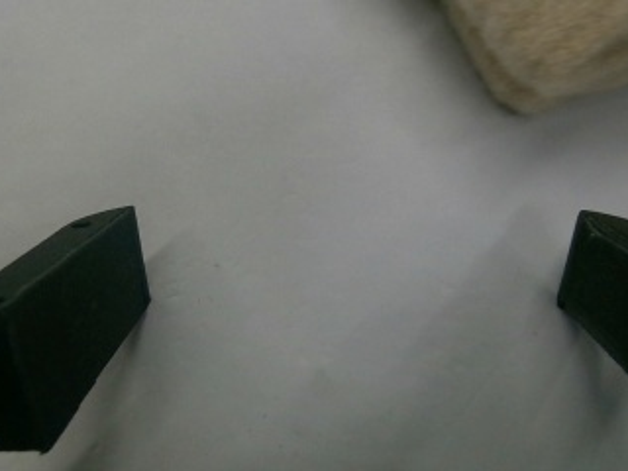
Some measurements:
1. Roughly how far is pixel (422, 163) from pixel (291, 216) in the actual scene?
Approximately 3.7 cm.
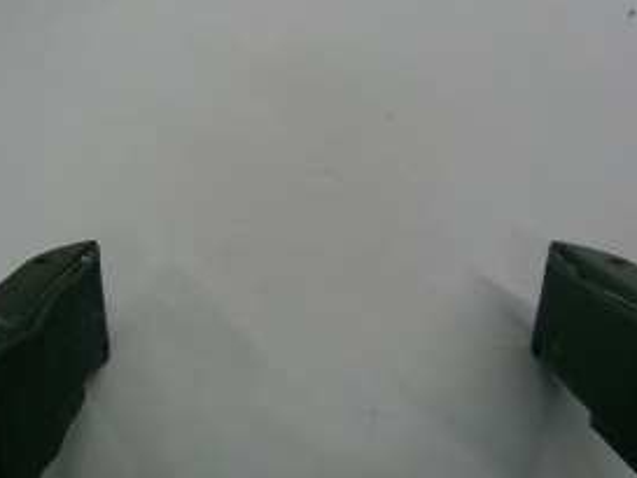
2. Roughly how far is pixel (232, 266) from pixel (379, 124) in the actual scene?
Approximately 5.3 cm.
